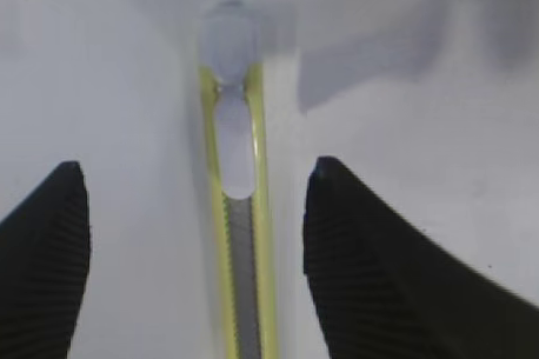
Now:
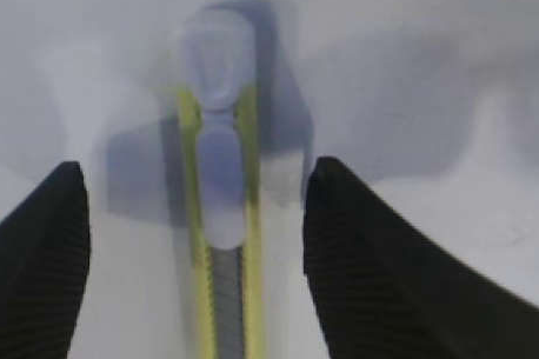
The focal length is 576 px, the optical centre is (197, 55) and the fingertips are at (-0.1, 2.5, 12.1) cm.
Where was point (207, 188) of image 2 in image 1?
[223, 149]
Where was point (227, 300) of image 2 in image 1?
[242, 247]
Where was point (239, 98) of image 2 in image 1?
[248, 74]
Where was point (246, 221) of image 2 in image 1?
[255, 176]
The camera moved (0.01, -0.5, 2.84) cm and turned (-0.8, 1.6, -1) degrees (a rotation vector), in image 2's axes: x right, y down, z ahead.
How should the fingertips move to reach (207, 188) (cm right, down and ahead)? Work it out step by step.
Same point in image 1: (223, 149)
Lens distortion: small
Corrected for the turn = (223, 149) rotated by (0.8, -1.6, 1) degrees = (205, 141)
Disparity in y = 141 - 188 = -47 px
Pixels from centre = 141 - 55 = 86 px
Depth = (focal length × move down - pixels from centre × move ahead) / disparity = (576 × (-0.5) - 86 × 2.84) / (-47) = (-288 - 244.24) / (-47) = -532.24 / (-47) = 11.3 cm
Right of the camera = (x - centre x) × depth / focal length = (207 - 197) × 11.3 / 576 = 0.2 cm
Down from the camera = (y - centre y) × depth / focal length = (188 - 55) × 11.3 / 576 = 2.6 cm
From the fingertips = (right, down, depth) - fingertips = (0.2, 2.6, 11.3) - (-0.1, 2.5, 12.1) = (0.3, 0.1, -0.8) cm
Between the fingers? yes
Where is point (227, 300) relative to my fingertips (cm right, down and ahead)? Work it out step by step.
Same point in image 1: (242, 247)
Lens distortion: small
Corrected for the turn = (242, 247) rotated by (0.8, -1.6, 1) degrees = (222, 238)
Disparity in y = 238 - 300 = -62 px
Pixels from centre = 238 - 55 = 183 px
Depth = (focal length × move down - pixels from centre × move ahead) / disparity = (576 × (-0.5) - 183 × 2.84) / (-62) = (-288 - 519.72) / (-62) = -807.72 / (-62) = 13.0 cm
Right of the camera = (x - centre x) × depth / focal length = (227 - 197) × 13.0 / 576 = 0.7 cm
Down from the camera = (y - centre y) × depth / focal length = (300 - 55) × 13.0 / 576 = 5.5 cm
From the fingertips = (right, down, depth) - fingertips = (0.7, 5.5, 13.0) - (-0.1, 2.5, 12.1) = (0.8, 3.0, 0.9) cm
Between the fingers? no
